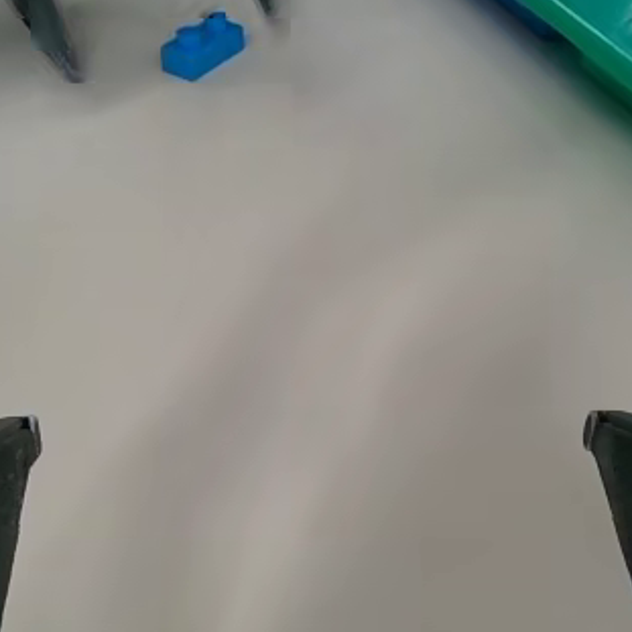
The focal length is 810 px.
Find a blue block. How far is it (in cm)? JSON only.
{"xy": [212, 41], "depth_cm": 28.2}
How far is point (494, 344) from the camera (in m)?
0.197
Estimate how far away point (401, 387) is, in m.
0.189
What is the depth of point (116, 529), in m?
0.163
